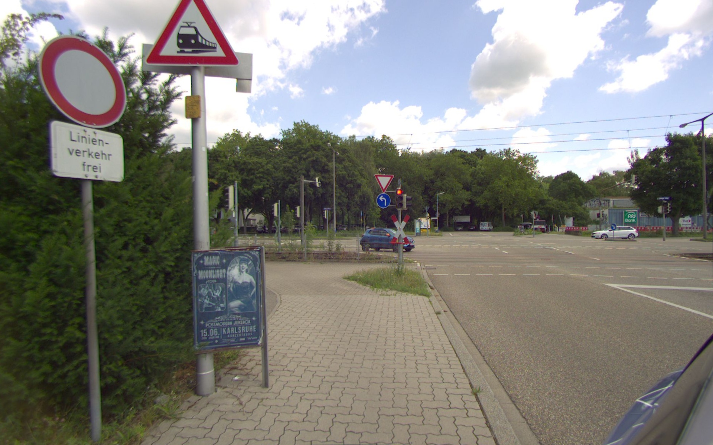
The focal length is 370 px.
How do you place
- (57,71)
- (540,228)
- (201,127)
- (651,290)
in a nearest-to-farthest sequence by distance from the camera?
(57,71) → (201,127) → (651,290) → (540,228)

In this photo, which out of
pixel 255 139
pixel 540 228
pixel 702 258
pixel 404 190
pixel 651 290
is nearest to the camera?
pixel 651 290

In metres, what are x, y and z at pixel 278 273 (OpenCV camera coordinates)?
(-2.49, 1.80, 12.55)

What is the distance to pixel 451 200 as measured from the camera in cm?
7764

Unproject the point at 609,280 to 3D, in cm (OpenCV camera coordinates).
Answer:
(689, 160, 986)

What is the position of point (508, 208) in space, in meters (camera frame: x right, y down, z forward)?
(33.90, -1.98, 79.44)

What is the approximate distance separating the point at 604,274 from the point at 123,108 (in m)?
12.9

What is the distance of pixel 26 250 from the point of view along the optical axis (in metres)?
2.53

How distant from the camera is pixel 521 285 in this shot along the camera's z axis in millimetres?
9319

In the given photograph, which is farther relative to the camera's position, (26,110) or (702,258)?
(702,258)

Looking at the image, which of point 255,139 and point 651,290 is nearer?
point 651,290

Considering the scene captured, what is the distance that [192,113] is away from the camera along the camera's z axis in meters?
3.33

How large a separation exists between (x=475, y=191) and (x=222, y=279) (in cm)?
7617

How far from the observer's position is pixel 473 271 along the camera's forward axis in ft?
42.4

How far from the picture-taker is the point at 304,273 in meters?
12.5

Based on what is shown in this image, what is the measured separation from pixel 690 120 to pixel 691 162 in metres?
9.93

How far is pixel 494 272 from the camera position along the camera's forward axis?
12.2m

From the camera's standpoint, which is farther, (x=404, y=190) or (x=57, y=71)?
(x=404, y=190)

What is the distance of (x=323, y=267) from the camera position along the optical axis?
14.4 metres

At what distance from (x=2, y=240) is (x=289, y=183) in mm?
51140

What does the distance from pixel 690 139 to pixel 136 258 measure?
181 feet

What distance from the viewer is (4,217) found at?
243 cm

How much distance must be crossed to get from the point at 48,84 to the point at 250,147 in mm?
60351
